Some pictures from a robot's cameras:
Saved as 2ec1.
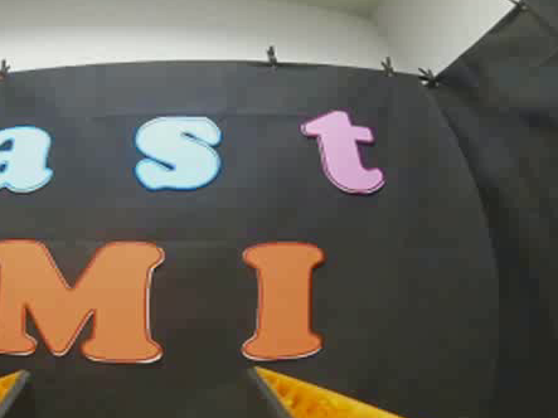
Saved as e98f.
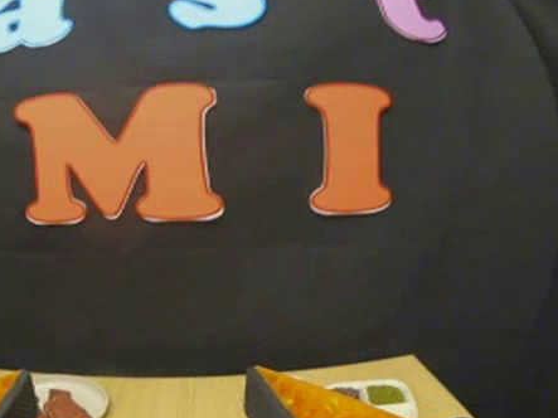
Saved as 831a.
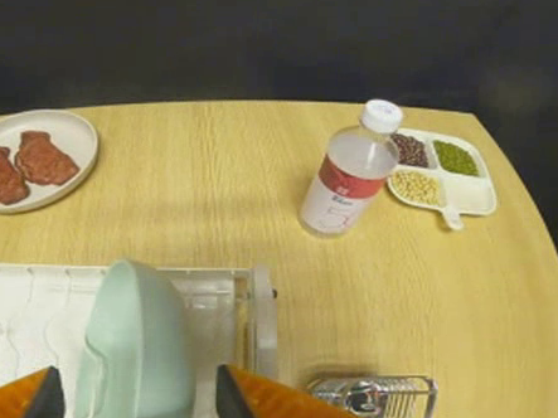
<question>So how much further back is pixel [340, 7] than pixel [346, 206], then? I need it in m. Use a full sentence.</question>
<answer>Relative to pixel [346, 206], pixel [340, 7] is further back by 0.085 meters.</answer>
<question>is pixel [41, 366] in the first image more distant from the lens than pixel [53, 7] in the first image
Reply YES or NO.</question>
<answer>NO.</answer>
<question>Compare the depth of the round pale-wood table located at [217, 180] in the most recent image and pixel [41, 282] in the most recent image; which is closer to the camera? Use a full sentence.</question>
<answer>The round pale-wood table located at [217, 180] in the most recent image and pixel [41, 282] in the most recent image differ in depth, and the closer of them is pixel [41, 282] in the most recent image.</answer>
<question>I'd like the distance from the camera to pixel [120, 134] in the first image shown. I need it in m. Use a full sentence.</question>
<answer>The depth at pixel [120, 134] in the first image shown is 0.809 meters.</answer>
